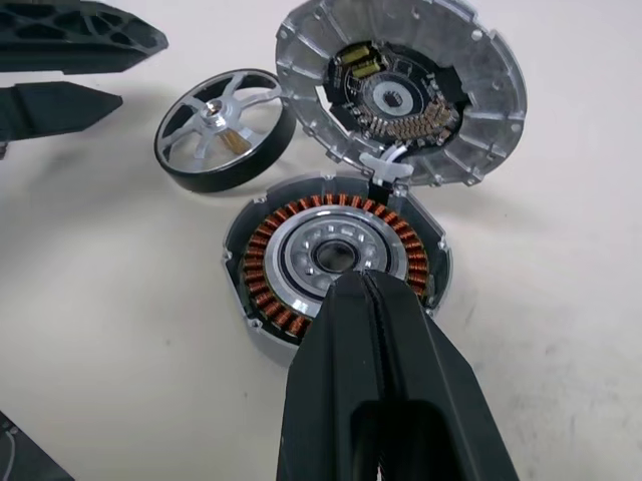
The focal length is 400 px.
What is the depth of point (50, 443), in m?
0.149
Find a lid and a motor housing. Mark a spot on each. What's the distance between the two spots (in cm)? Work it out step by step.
Lid: at (402, 85), depth ≈ 14.0 cm
Motor housing: at (336, 257), depth ≈ 17.4 cm
Difference across the image ≈ 6.6 cm
Depth difference = 17.4 - 14.0 = 3.4 cm
Distance = √(difference across the image² + depth difference²) = √(6.6² + 3.4²) = 7.4 cm
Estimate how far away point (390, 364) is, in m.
0.064
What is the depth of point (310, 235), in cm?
17.3
